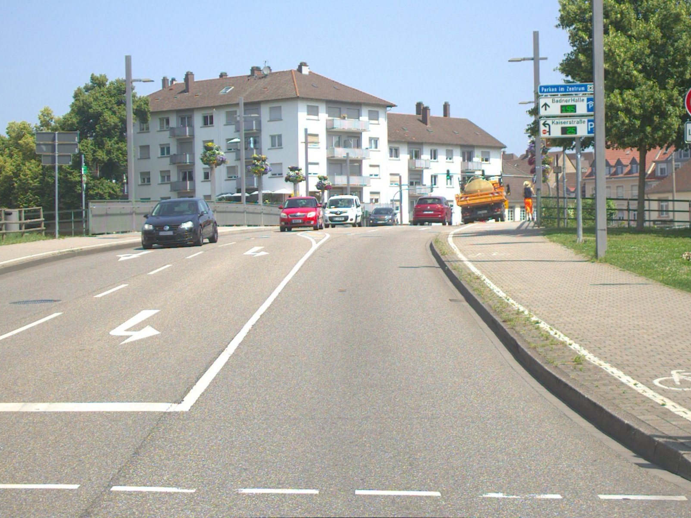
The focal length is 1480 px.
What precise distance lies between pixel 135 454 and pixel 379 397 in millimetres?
3472

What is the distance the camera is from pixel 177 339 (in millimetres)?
17978

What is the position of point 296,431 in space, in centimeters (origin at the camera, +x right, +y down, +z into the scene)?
(-37, 128, 1109)

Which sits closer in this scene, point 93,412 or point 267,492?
point 267,492

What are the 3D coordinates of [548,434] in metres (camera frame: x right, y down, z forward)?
(1.52, 1.31, 11.12)

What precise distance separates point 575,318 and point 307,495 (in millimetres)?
11177

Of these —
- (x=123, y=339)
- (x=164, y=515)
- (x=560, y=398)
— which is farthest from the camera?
(x=123, y=339)

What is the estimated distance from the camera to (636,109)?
4104 centimetres

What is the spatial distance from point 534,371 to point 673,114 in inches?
1085

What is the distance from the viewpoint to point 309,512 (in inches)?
322

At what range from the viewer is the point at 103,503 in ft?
27.7

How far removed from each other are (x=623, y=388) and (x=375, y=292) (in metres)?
13.0

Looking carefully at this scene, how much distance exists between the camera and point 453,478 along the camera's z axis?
9.22 meters

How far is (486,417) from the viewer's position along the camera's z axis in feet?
39.8

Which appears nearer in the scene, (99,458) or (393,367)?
(99,458)

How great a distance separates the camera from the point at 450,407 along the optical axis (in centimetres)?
1249

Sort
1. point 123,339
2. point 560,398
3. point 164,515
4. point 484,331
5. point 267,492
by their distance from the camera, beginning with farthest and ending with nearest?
1. point 484,331
2. point 123,339
3. point 560,398
4. point 267,492
5. point 164,515

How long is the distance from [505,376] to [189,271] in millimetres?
16786

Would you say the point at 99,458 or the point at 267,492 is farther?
the point at 99,458

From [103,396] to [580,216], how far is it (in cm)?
3664

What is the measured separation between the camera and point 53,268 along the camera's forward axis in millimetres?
34089

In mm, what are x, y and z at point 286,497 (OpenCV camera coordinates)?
(-345, 1395, 8701)

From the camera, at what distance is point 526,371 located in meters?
15.3
